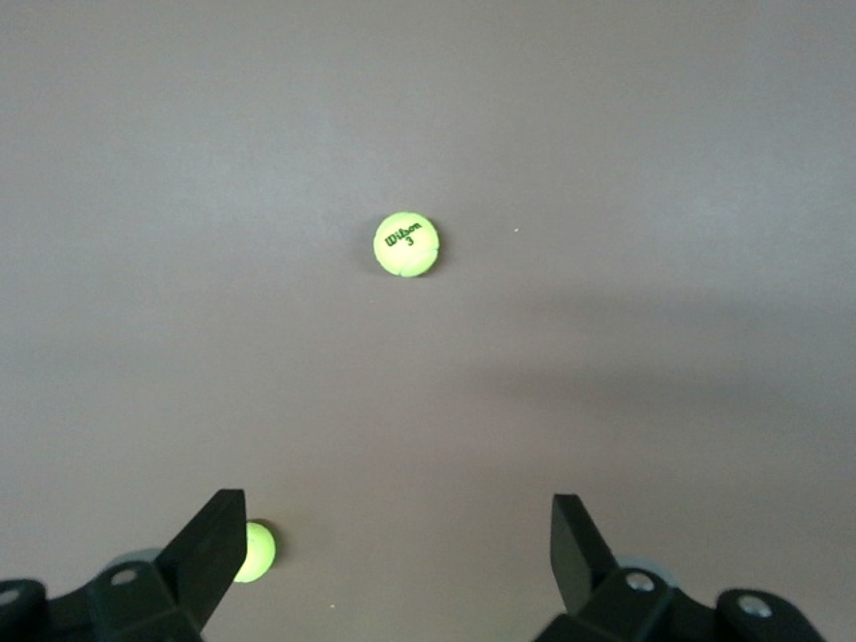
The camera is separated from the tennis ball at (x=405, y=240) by 53 centimetres.
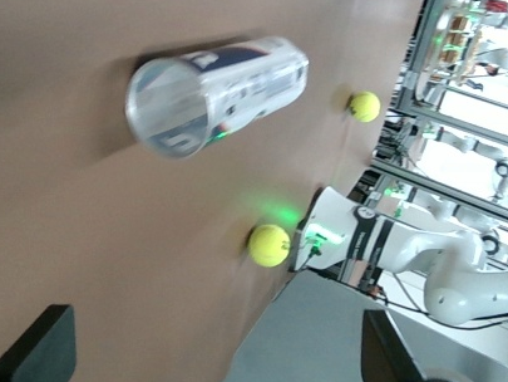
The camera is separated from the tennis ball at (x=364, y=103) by 108 centimetres.
